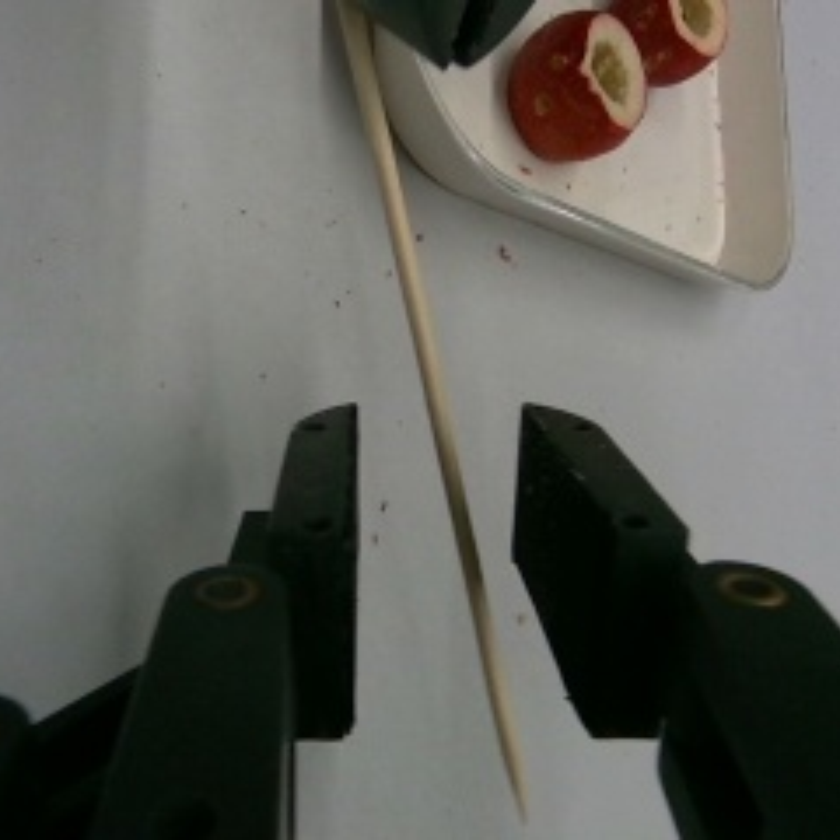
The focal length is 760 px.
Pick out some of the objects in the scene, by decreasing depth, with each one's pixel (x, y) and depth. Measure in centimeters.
white tray: [701, 190]; 22.3 cm
red hawthorn fruit: [575, 85]; 15.8 cm

